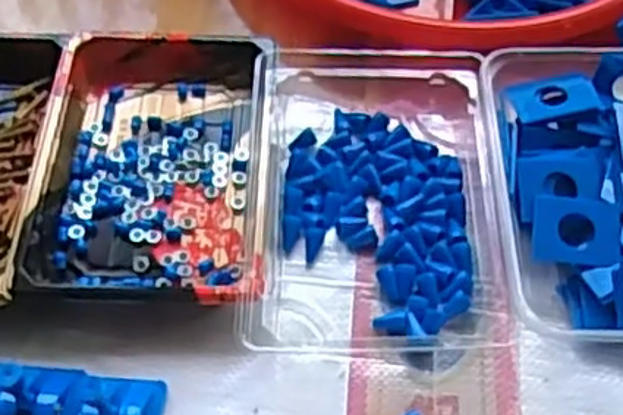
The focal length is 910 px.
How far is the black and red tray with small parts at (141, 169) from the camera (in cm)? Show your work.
Edges: (139, 37), (139, 294)
True size ≈ 12.7 cm
Apparent size = 294 - 37 = 257 px
Depth = focal length × true size / apparent size = 910 × 12.7 / 257 = 45.0 cm
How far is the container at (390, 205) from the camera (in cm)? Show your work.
Edges: (374, 52), (374, 356)
True size ≈ 15.0 cm
Apparent size = 356 - 52 = 304 px
Depth = focal length × true size / apparent size = 910 × 15.0 / 304 = 44.9 cm
